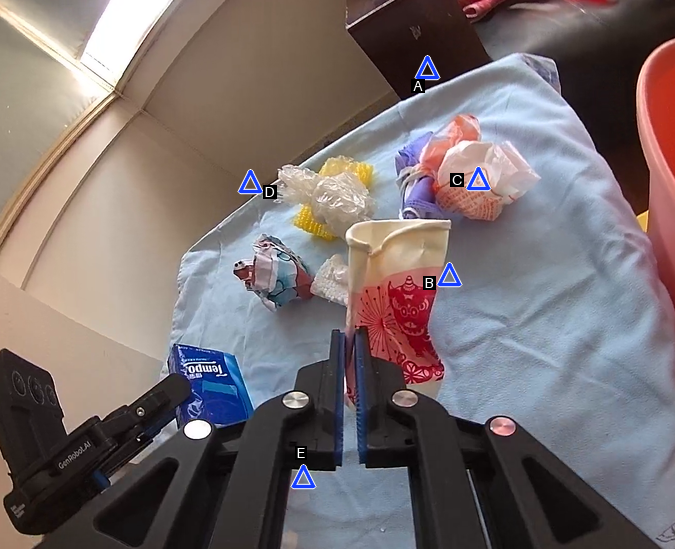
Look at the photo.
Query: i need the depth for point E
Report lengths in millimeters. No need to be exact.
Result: The picture puts point E at a depth of 182 mm.
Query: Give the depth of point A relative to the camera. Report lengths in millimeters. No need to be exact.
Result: The distance between the lens and point A is 423 mm.
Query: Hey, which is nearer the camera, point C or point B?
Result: Depth-wise, of point C and point B, the nearer is point C.
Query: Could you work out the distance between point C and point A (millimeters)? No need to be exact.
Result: Point C and point A sit about 399 mm from each other.
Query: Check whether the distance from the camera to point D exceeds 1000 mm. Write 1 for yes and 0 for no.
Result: 1
